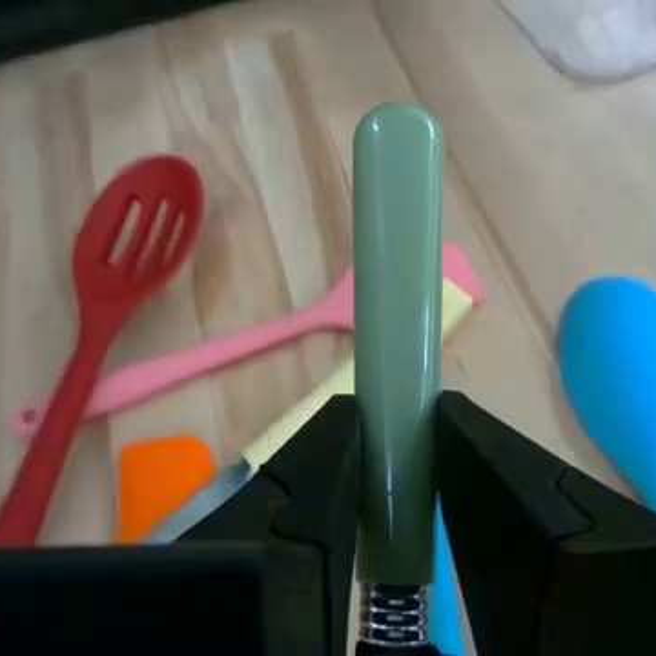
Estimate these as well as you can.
> Moving leftward in the image from the pink spatula @ column 225, row 352, is the gripper heading toward or away from the metal coil starts @ column 394, row 616?
Away from
> Would the pink spatula @ column 225, row 352 need a longer hook than the metal coil starts @ column 394, row 616 to pull it in to the camera?
Yes
> From the camera, which is not to the left of the other, the metal coil starts @ column 394, row 616 or the pink spatula @ column 225, row 352?
The metal coil starts
